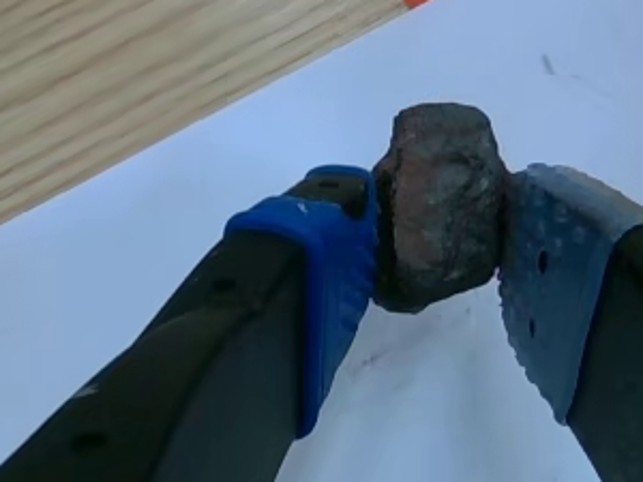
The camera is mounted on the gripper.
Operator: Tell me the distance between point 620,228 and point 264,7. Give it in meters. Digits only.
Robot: 0.072
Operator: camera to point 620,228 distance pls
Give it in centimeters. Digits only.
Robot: 10.6
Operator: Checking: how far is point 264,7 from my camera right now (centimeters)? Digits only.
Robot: 14.4
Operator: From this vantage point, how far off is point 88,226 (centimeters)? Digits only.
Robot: 14.4
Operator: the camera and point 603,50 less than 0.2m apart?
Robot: Yes.
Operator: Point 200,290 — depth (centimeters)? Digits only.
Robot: 10.3
